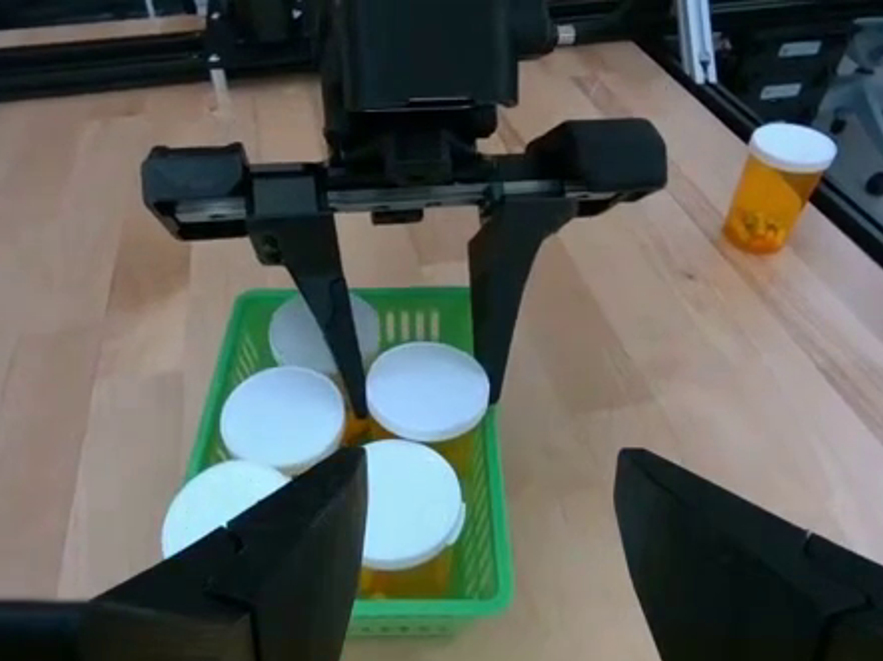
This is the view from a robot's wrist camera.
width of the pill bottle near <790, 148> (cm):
4.2
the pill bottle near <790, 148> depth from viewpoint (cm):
37.0
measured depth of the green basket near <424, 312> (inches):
11.9
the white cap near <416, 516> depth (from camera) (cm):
20.7
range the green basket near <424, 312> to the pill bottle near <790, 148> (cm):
24.5
